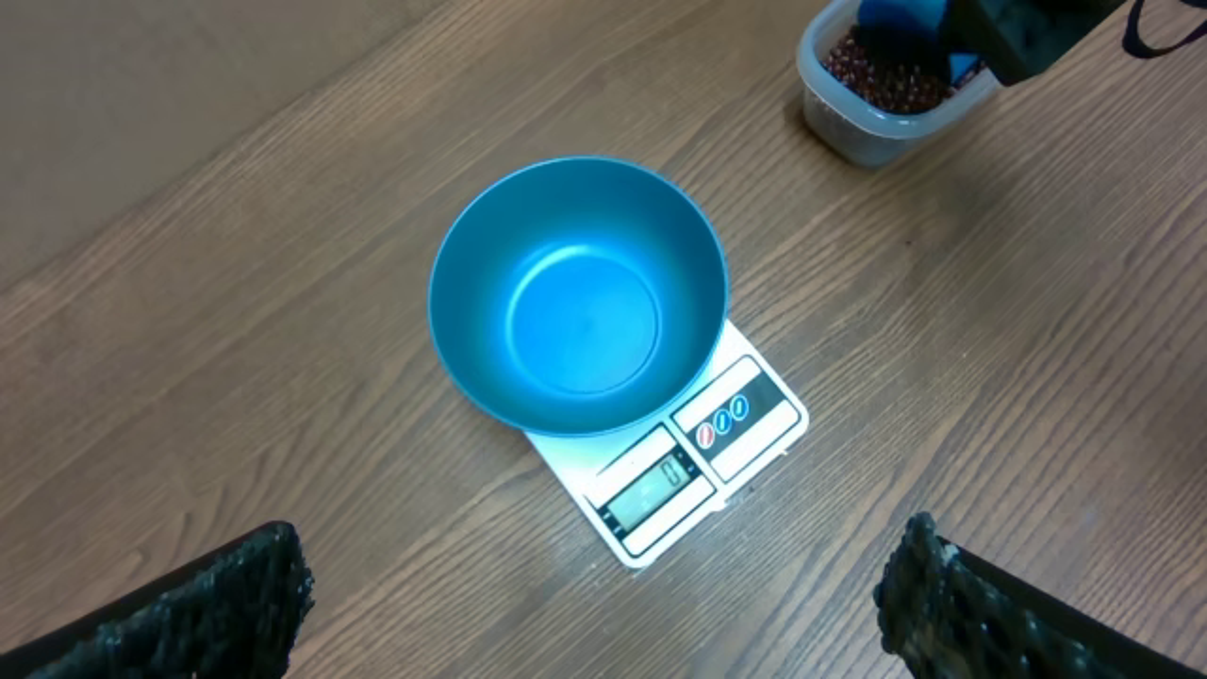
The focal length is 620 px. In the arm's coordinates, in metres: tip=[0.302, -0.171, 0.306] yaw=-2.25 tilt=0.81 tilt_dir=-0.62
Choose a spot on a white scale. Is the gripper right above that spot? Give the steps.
White scale: pixel (651, 474)
Spot straight below the gripper: (632, 565)
Offset right in the picture ≈ 0.013 m
Offset up in the picture ≈ 0.054 m
Picture right, in the arm's axes = (cos(yaw), sin(yaw)) = (cos(-2.25), sin(-2.25)) = (-0.628, -0.778)
Picture up, in the arm's axes = (-sin(yaw), cos(yaw)) = (0.778, -0.628)
Move = offset right * picture right + offset up * picture up = 0.013 * (-0.628, -0.778) + 0.054 * (0.778, -0.628) = (0.034, -0.044) m
Goal = tip + move = (0.302, -0.171) + (0.034, -0.044) = (0.336, -0.215) m
Length of the move = sqrt(0.034^2 + (-0.044)^2) = 0.056 m
Lined up (within 0.02 m)? 0.056 >= 0.02, so no
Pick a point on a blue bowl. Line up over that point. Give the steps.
Blue bowl: pixel (579, 289)
Spot straight below the gripper: (632, 565)
Offset right in the picture ≈ -0.033 m
Offset up in the picture ≈ 0.174 m
Picture right, in the arm's axes = (cos(yaw), sin(yaw)) = (cos(-2.25), sin(-2.25)) = (-0.628, -0.778)
Picture up, in the arm's axes = (-sin(yaw), cos(yaw)) = (0.778, -0.628)
Move = offset right * picture right + offset up * picture up = -0.033 * (-0.628, -0.778) + 0.174 * (0.778, -0.628) = (0.156, -0.084) m
Goal = tip + move = (0.302, -0.171) + (0.156, -0.084) = (0.458, -0.255) m
Length of the move = sqrt(0.156^2 + (-0.084)^2) = 0.177 m
Lined up already (within 0.02 m)? 0.177 >= 0.02, so no
